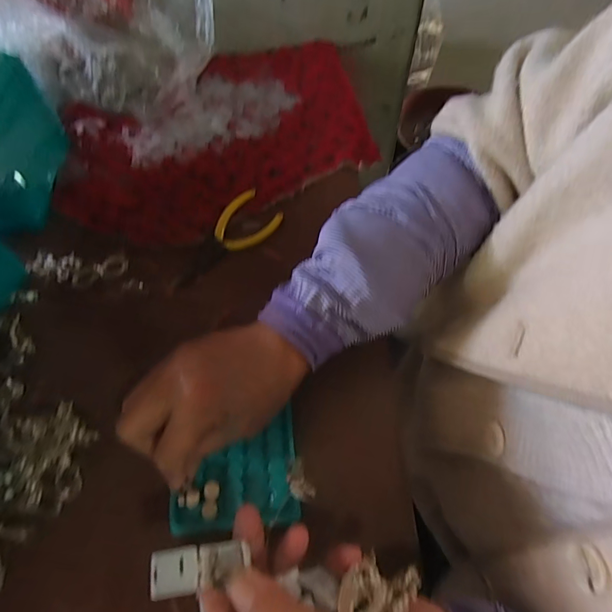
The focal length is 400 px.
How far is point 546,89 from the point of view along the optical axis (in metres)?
0.248

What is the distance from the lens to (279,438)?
1.018ft

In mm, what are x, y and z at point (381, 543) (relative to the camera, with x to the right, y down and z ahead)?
(53, 167, 281)

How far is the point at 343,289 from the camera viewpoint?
0.941 feet

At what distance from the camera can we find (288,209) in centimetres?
40.3

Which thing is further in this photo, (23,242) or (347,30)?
(347,30)

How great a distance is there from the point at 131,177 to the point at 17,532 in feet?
1.074

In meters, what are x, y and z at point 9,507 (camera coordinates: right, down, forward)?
(-0.216, 0.147, 0.291)

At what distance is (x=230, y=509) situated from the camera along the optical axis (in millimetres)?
288

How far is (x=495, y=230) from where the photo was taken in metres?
0.291

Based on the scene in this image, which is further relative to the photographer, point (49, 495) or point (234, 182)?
point (234, 182)

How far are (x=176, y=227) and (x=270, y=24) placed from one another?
29.5 cm

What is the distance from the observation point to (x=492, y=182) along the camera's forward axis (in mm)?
292

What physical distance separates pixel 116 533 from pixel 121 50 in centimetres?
46.5

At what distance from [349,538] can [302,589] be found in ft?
0.242

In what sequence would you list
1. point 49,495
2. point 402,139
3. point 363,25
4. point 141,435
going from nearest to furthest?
point 141,435 < point 49,495 < point 363,25 < point 402,139

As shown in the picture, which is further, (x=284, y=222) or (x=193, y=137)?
(x=193, y=137)

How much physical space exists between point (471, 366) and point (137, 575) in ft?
0.939

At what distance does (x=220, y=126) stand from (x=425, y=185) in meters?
0.263

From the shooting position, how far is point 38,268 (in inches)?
15.38

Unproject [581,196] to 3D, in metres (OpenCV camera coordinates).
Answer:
(0.151, -0.060, 0.218)

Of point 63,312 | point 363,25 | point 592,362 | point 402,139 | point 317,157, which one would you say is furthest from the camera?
point 402,139

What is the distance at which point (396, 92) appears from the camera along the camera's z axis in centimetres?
59.1
